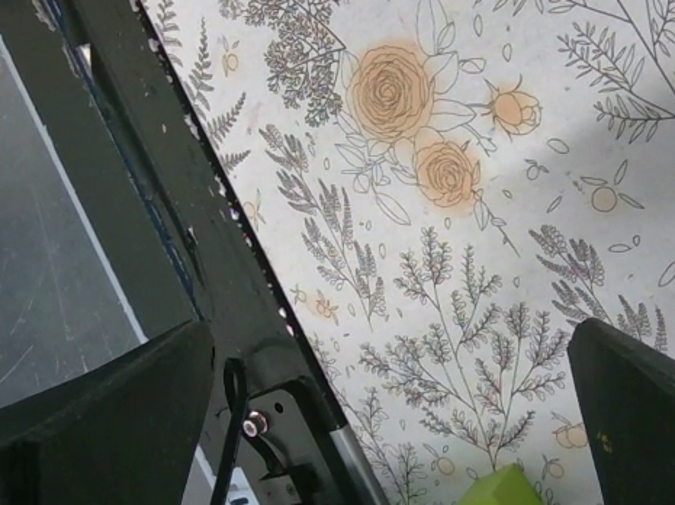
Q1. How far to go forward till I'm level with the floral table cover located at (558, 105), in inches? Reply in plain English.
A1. Measured along the approach axis, the fingertips are short of the floral table cover located at (558, 105) by 4.2 inches.

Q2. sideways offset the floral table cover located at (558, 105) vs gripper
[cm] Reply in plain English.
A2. The arm's lateral step to align the jaws with the floral table cover located at (558, 105) is 6.0 centimetres right.

